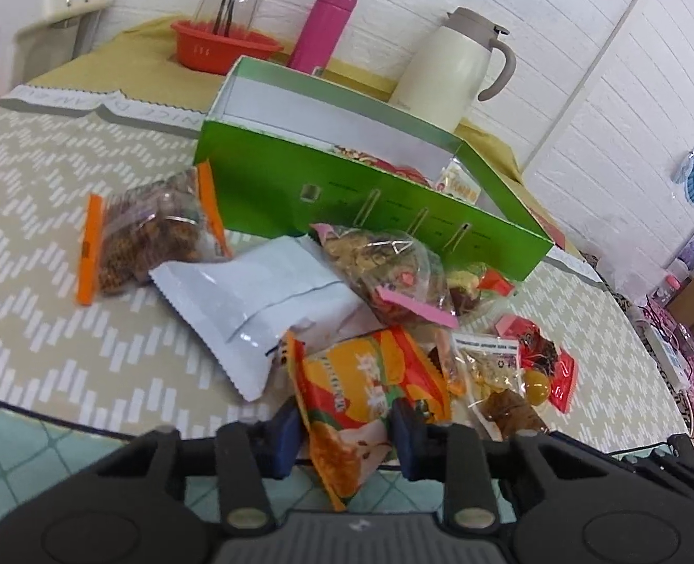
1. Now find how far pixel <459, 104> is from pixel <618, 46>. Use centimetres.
48.5 cm
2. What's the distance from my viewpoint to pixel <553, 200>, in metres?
0.891 m
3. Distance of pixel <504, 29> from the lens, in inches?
20.2 in
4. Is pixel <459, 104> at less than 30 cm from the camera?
nope
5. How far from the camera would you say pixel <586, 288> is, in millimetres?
480 mm
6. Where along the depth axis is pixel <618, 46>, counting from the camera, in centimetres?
59.8 cm
